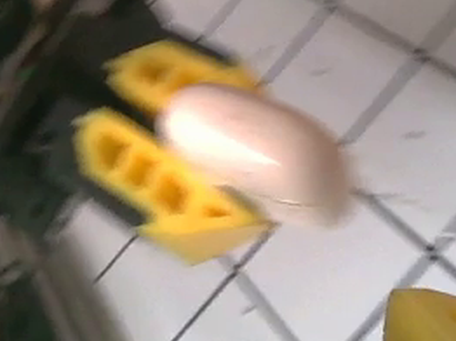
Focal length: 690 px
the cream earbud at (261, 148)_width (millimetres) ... 25
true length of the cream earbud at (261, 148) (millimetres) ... 52
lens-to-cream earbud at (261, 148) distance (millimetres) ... 166
